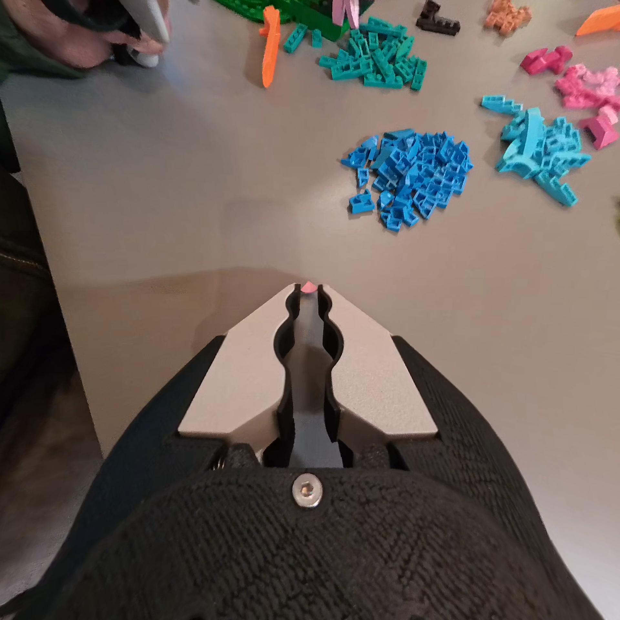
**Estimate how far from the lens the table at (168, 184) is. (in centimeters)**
17.3 cm.

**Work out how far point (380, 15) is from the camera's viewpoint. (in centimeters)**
24.1 cm.

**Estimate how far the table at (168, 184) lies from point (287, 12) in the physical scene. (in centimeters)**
19.8 cm.

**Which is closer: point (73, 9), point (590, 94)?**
Point (73, 9).

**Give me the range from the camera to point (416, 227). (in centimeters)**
17.8 cm.

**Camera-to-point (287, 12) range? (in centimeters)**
22.7 cm.

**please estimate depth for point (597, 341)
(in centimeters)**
16.4 cm.

